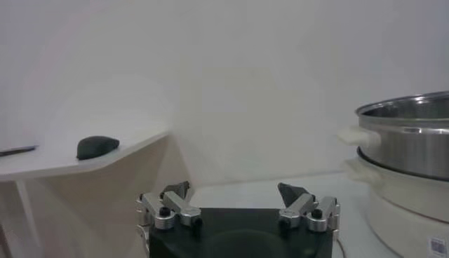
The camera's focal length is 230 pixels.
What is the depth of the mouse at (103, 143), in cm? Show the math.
Real size ≈ 9.5 cm
Edges: (77, 150), (118, 140)
Size in pixels = √((118 - 77)² + (150 - 140)²) = 42 px
Depth = focal length × real size / size in pixels = 230 × 9.5 / 42 = 52.0 cm
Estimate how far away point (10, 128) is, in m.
0.88
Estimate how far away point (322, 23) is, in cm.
61.5
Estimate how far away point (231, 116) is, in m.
0.72
